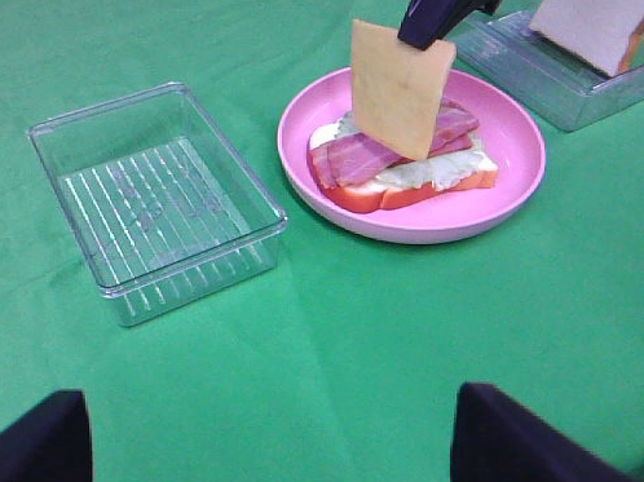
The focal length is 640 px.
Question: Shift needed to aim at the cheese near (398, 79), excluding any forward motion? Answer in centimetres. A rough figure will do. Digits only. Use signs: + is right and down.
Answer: [+9, -3]

